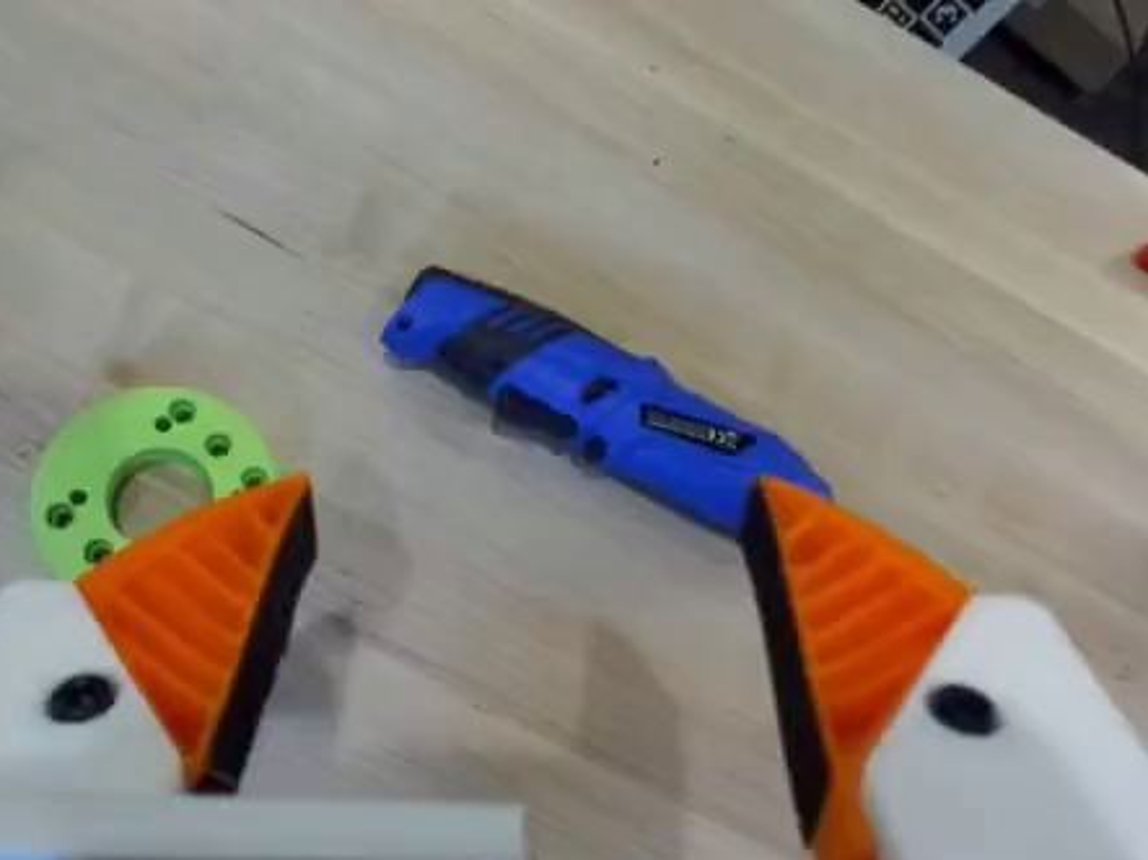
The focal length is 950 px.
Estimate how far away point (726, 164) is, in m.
0.492
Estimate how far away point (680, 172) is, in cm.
48.3
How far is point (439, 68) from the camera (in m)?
0.464
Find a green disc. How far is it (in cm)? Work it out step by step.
Pixel: (156, 426)
Edge pixels: (29, 518), (240, 411)
Size in the image = √((240 − 29)² + (518 − 411)²) = 237 px
Physical size ≈ 8.3 cm
Depth = focal length × physical size / size in the image = 950 × 8.3 / 237 = 33.3 cm
